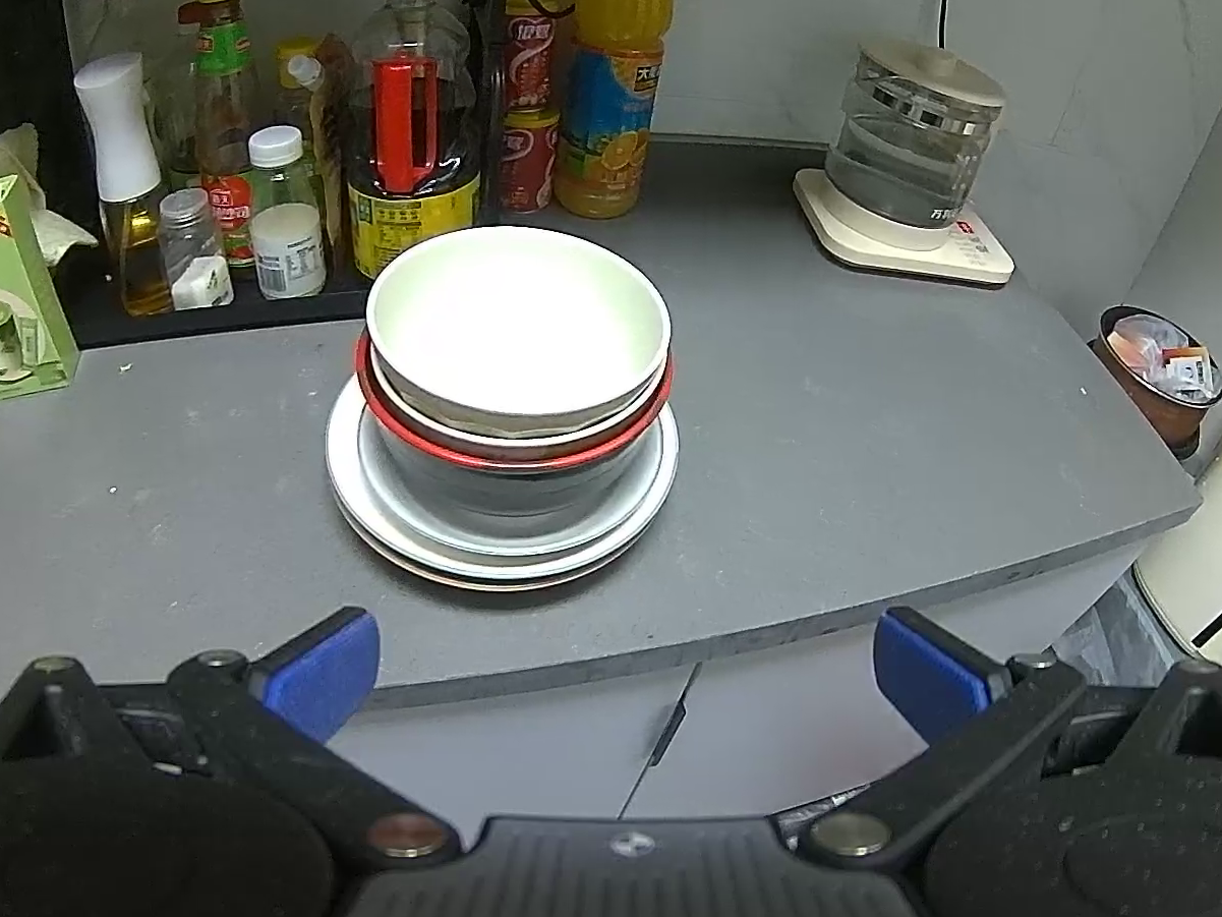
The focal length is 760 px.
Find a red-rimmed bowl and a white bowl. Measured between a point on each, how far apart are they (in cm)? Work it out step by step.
Red-rimmed bowl: pixel (516, 447), depth: about 33.5 cm
White bowl: pixel (518, 325), depth: about 40.2 cm
Difference across the image: about 6.5 cm
Depth difference = 40.2 - 33.5 = 6.7 cm
Distance = sqrt(difference across the image^2 + depth difference^2) = sqrt(6.5^2 + 6.7^2) = 9.3 cm
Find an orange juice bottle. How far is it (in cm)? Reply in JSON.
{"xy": [618, 80], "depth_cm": 57.6}
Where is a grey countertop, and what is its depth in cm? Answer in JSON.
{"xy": [841, 447], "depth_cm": 52.0}
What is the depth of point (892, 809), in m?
0.07
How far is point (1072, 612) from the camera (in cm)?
64.3
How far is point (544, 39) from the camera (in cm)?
56.2
